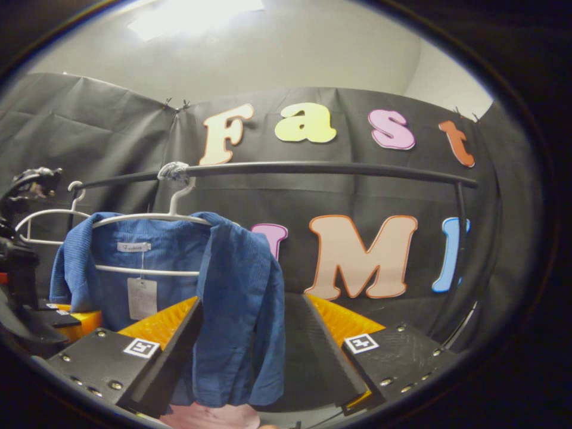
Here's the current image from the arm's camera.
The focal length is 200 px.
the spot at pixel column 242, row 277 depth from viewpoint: 29 centimeters
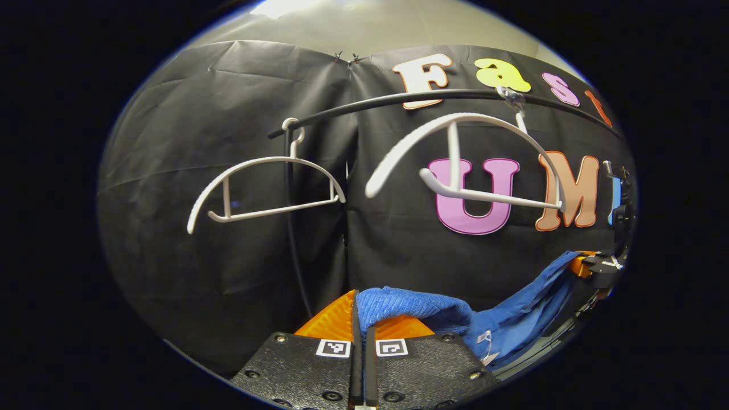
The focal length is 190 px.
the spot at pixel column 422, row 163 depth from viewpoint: 60 centimeters
